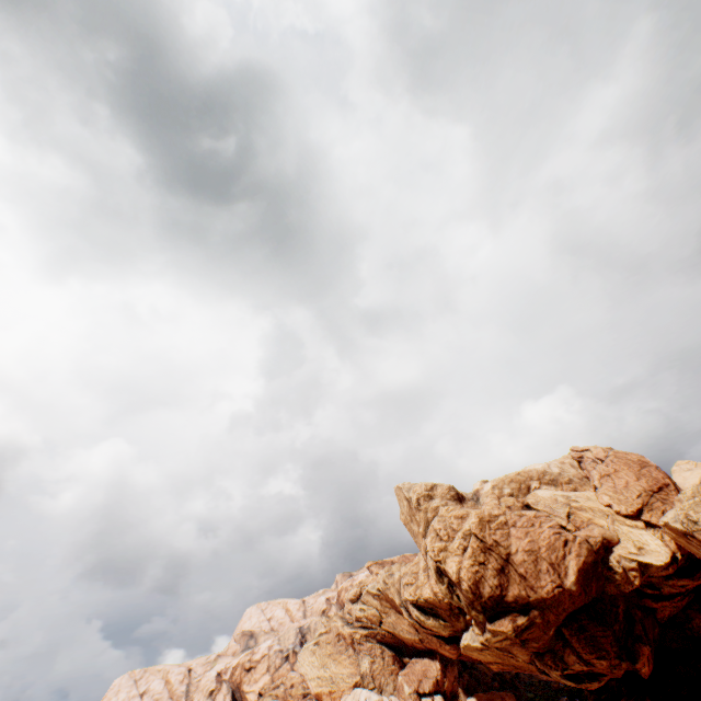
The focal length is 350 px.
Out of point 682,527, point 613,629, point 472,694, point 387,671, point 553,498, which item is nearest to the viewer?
point 682,527

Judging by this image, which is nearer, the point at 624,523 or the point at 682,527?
the point at 682,527

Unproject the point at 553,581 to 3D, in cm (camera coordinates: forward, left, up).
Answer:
(4641, -2690, -3053)

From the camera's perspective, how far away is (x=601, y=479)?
59.9m

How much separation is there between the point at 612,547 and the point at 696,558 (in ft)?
37.6

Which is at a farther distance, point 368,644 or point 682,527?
point 368,644

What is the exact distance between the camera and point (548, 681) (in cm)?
7694

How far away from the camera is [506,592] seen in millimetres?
47750

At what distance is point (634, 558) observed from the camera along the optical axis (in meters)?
48.8

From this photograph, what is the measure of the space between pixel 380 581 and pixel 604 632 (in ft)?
143

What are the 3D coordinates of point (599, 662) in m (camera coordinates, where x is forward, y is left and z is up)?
(47.44, -33.73, -42.17)

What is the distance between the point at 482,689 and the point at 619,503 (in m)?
52.6

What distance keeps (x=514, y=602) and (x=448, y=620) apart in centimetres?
2533

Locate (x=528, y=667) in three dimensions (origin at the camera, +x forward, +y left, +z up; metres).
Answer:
(61.34, -31.15, -55.50)

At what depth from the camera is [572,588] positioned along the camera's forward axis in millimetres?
45875

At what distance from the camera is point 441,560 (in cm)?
5347

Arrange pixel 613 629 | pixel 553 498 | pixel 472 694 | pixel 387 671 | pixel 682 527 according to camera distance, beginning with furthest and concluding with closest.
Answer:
pixel 387 671 → pixel 472 694 → pixel 553 498 → pixel 613 629 → pixel 682 527

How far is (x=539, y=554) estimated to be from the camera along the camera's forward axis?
158 feet

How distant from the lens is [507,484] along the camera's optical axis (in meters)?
65.2

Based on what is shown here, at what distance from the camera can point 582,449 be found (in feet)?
230

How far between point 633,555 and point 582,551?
8321mm

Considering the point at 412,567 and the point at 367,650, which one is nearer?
the point at 412,567

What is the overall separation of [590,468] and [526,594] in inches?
1153
